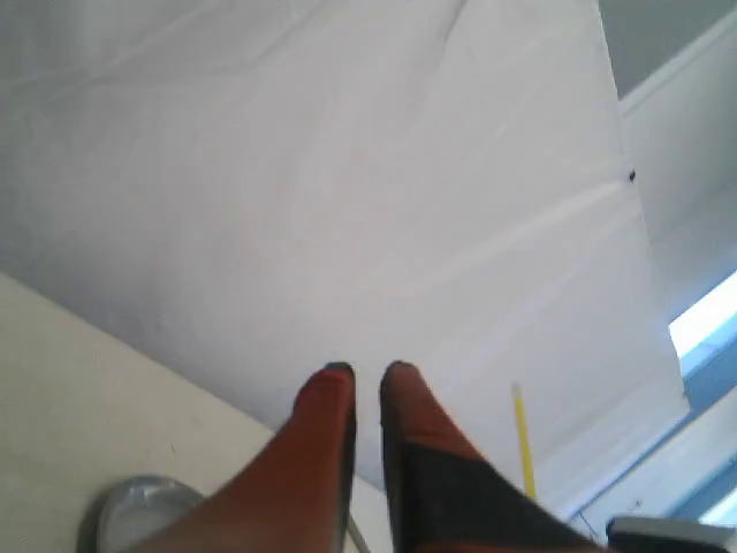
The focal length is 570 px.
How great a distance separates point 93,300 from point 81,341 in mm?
197

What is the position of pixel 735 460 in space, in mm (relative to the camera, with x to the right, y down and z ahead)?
(3230, 1833, 5014)

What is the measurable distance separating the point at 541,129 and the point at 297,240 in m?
0.548

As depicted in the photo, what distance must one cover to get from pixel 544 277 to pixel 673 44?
80.2cm

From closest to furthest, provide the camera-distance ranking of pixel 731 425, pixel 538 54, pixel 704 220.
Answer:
pixel 538 54
pixel 704 220
pixel 731 425

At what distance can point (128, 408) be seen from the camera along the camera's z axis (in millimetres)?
686

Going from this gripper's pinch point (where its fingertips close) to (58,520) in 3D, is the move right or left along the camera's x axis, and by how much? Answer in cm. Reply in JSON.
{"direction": "left", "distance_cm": 24.8}

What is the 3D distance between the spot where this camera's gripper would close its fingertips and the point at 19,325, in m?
0.625

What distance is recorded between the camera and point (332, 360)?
1223mm

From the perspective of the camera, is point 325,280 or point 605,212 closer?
point 325,280

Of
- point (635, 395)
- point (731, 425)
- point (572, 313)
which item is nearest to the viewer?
point (572, 313)

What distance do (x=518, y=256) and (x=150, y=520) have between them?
0.995 m

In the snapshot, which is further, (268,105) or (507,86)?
(507,86)

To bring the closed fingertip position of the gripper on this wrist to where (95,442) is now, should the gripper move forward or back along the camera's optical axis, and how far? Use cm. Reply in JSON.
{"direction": "forward", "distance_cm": 45.7}

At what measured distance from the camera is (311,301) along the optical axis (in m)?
1.104

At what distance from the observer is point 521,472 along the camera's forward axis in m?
1.967

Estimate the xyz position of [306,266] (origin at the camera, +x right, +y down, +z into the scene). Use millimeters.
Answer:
(-112, 29, 1052)

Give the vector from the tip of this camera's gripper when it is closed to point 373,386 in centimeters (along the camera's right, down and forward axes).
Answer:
(1.4, 28.9, 122.3)

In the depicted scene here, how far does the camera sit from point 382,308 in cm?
121.1

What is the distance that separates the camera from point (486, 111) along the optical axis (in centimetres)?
106.0

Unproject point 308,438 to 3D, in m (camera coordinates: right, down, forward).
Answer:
(-0.009, 0.028, 0.085)

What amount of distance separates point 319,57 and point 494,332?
0.880 metres

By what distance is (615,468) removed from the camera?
7.956 ft

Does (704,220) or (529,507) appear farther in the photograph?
(704,220)

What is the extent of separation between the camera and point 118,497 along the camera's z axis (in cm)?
52.1

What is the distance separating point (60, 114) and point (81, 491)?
18.54 inches

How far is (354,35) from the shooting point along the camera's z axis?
0.860 meters
